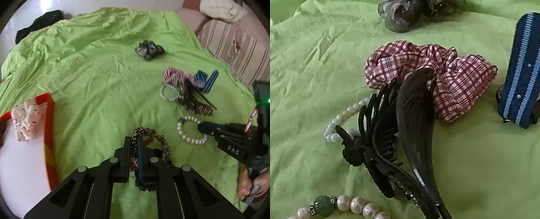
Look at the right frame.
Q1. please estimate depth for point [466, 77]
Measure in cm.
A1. 16.1 cm

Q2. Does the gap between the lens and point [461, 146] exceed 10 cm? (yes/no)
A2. yes

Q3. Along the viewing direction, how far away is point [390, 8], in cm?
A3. 30.2 cm

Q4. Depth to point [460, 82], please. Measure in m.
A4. 0.159 m

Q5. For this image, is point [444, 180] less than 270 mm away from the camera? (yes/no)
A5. yes

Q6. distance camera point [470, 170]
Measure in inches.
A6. 5.1 in

